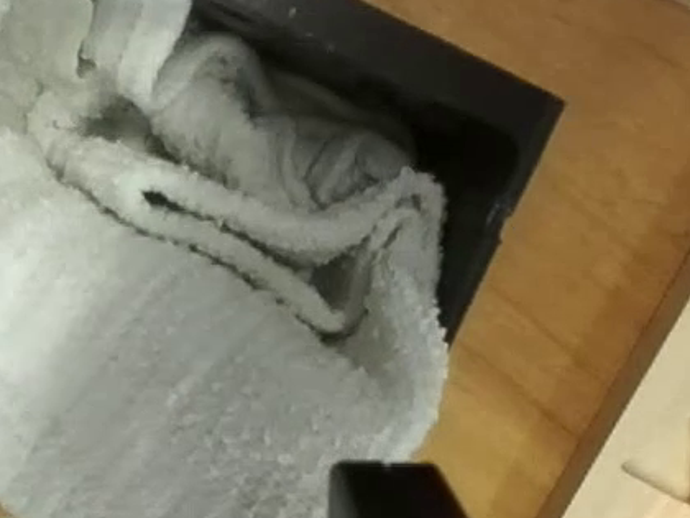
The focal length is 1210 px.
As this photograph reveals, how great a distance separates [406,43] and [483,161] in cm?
3.4

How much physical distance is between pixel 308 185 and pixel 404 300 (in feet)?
0.157

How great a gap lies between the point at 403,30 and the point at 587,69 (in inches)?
6.63

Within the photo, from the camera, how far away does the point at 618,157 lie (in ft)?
1.309

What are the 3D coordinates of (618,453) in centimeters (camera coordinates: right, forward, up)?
(8.7, 39.9, -6.3)

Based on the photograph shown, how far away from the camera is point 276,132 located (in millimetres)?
279

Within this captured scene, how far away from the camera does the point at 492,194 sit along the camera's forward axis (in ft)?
0.824

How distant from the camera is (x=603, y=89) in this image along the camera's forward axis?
0.395 meters

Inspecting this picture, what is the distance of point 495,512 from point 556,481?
2.3 centimetres

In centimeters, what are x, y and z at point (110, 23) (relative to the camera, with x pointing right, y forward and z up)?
(-4.8, 24.6, 4.8)

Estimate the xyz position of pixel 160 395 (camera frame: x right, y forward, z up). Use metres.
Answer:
(-0.034, 0.218, -0.025)

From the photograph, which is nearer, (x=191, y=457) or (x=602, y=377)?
(x=191, y=457)

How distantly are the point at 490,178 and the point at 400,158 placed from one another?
0.117 feet

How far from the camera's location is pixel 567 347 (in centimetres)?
40.3

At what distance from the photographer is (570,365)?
1.326 ft

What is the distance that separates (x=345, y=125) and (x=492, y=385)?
0.464ft

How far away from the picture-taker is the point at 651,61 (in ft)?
1.304

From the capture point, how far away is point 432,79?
0.791ft

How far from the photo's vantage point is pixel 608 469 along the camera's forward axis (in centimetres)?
39.8
